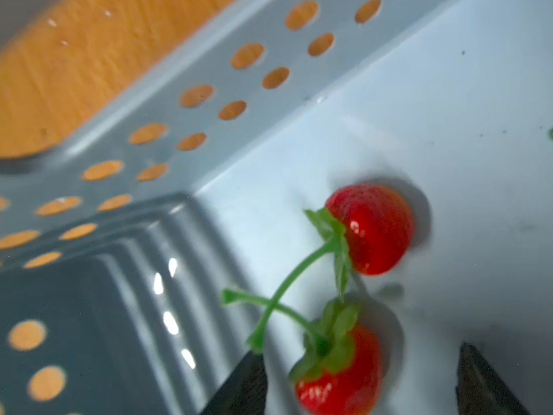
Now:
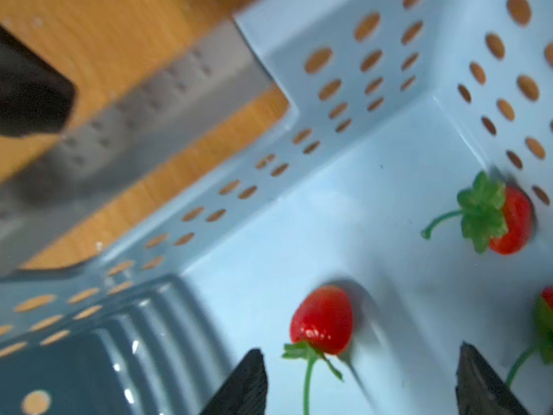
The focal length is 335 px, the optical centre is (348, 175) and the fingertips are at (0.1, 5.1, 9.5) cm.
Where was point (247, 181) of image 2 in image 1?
[274, 52]
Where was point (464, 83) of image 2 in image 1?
out of view
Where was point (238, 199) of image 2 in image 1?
[263, 87]
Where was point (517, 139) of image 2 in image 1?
out of view
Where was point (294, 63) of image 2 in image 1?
out of view
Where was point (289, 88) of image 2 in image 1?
out of view
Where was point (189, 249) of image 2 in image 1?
[201, 158]
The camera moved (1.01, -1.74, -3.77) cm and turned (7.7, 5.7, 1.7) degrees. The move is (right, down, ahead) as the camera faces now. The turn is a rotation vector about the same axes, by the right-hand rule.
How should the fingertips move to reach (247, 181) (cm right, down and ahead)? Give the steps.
Same point in image 1: (274, 52)
Lens distortion: small, but non-square pixels can throw off triangulation
Depth by eye: about 11.3 cm
Right of the camera = (x - centre x) * depth / focal length = (247 - 348) * 11.3 / 335 = -3.4 cm
Down from the camera = (y - centre y) * depth / focal length = (181 - 175) * 11.3 / 335 = 0.2 cm
From the fingertips = (right, down, depth) - fingertips = (-3.4, 0.2, 11.3) - (0.1, 5.1, 9.5) = (-3.5, -4.9, 1.8) cm
Would closing now pinch that exact spot? no
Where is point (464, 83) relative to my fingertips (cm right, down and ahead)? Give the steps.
Same point in image 1: out of view, so can't triangulate
Depth by eye: about 12.3 cm
Right of the camera: about 4.2 cm
Down from the camera: about -3.2 cm
From the fingertips = (right, down, depth) - fingertips = (4.2, -3.2, 12.3) - (0.1, 5.1, 9.5) = (4.1, -8.3, 2.8) cm
Would closing now pinch that exact spot? no
